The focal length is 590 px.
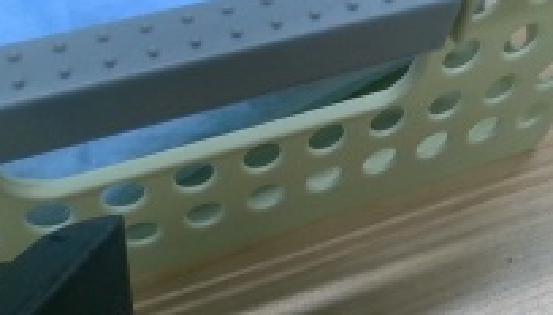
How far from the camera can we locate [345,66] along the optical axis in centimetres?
9.5

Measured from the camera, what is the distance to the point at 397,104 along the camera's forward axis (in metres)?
0.128

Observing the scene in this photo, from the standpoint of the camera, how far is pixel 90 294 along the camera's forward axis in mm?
81

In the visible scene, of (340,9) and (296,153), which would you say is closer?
(340,9)

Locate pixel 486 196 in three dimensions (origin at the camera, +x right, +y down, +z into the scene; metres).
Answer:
(0.062, 0.011, 0.167)

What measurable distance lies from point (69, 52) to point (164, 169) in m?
0.040

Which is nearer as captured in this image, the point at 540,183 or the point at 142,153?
the point at 142,153

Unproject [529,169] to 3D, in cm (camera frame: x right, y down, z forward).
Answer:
(7.7, 0.4, 17.2)

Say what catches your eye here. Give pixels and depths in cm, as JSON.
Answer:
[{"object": "pale green perforated basket", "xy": [502, 112], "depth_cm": 14.9}]

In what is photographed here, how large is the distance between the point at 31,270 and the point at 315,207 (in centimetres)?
8.9

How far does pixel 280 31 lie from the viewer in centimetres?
8.7

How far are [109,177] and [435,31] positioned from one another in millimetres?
67

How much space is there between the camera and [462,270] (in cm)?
15.4

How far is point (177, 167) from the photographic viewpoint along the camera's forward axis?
0.121 m

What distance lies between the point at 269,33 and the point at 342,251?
0.281ft

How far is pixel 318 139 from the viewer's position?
0.135 m

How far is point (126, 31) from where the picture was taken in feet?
0.285

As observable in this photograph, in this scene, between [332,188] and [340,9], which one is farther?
[332,188]
